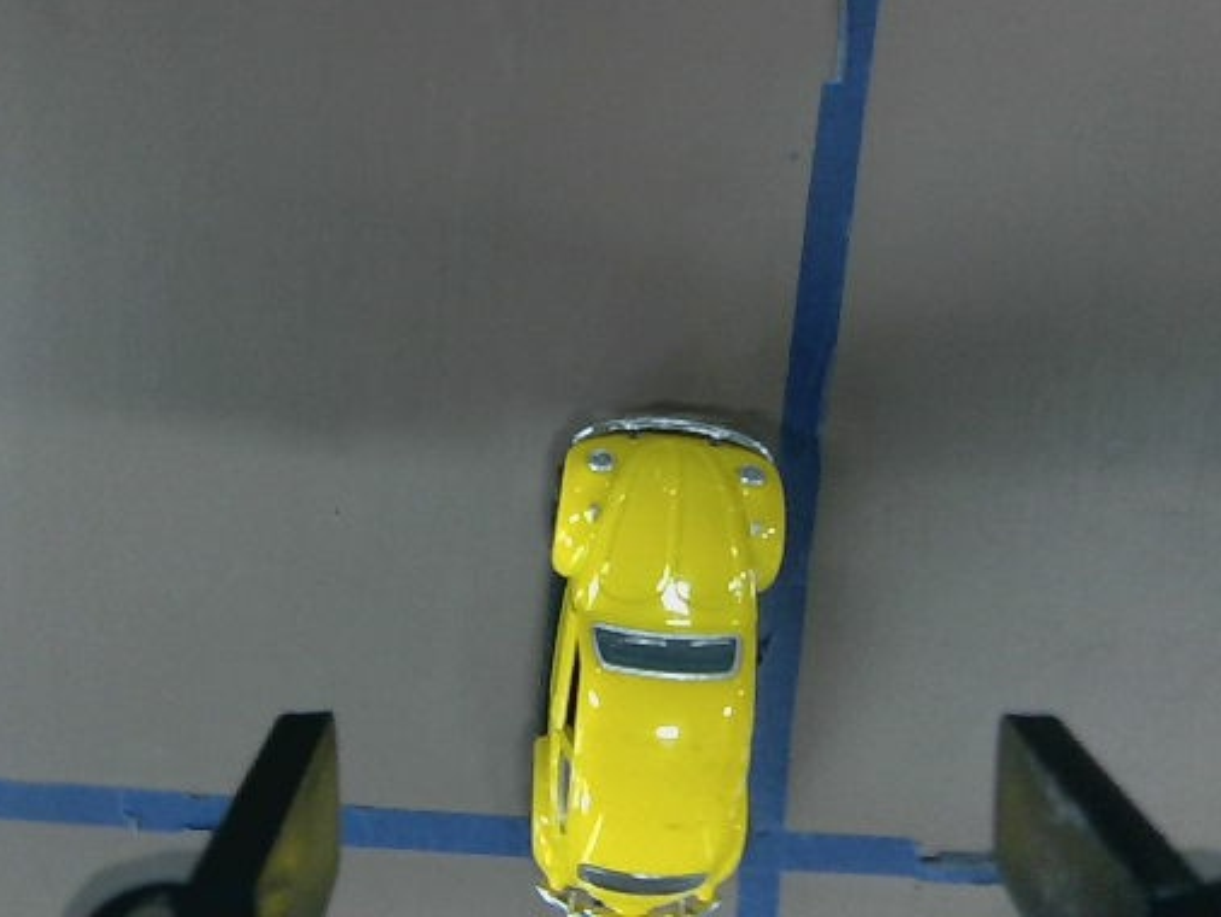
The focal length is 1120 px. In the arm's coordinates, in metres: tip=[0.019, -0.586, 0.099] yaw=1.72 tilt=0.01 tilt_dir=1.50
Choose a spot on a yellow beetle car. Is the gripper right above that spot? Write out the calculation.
Yellow beetle car: pixel (672, 507)
Where the gripper would land: (635, 601)
Error right in the picture: about 0.007 m
Error up in the picture: about 0.016 m
Picture right, in the arm's axes = (cos(yaw), sin(yaw)) = (cos(1.72), sin(1.72)) = (-0.149, 0.989)
Picture up, in the arm's axes = (-sin(yaw), cos(yaw)) = (-0.989, -0.149)
Move = error right * picture right + error up * picture up = 0.007 * (-0.149, 0.989) + 0.016 * (-0.989, -0.149) = (-0.017, 0.005) m
New position = tip + move = (0.019, -0.586) + (-0.017, 0.005) = (0.002, -0.581) m
Length of the move = sqrt((-0.017)^2 + 0.005^2) = 0.018 m
Lined up (within 0.02 m)? 0.018 < 0.02, so yes
